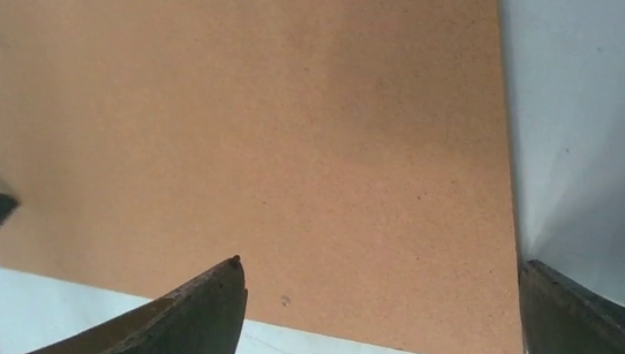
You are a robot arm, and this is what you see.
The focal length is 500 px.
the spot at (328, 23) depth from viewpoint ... 16.3 cm
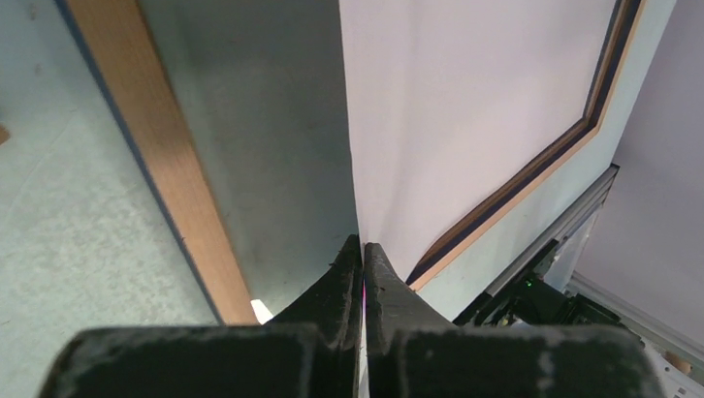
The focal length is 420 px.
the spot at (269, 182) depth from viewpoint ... 18.9 cm
